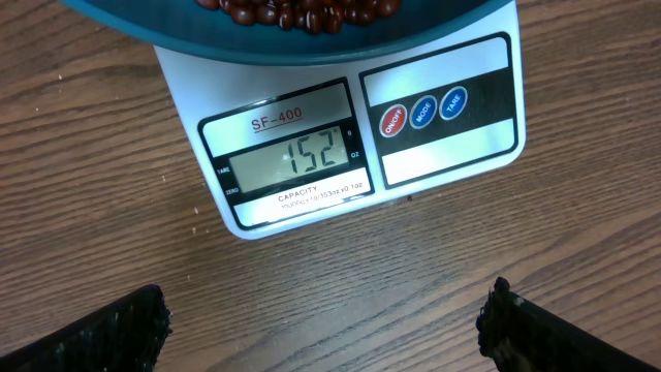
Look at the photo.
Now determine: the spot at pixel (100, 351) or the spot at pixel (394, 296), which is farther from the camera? spot at pixel (394, 296)
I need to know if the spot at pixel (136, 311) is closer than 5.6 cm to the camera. nope
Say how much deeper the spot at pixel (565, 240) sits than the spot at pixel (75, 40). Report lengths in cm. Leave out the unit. 3.9
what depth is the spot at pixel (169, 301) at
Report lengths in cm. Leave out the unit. 18.5
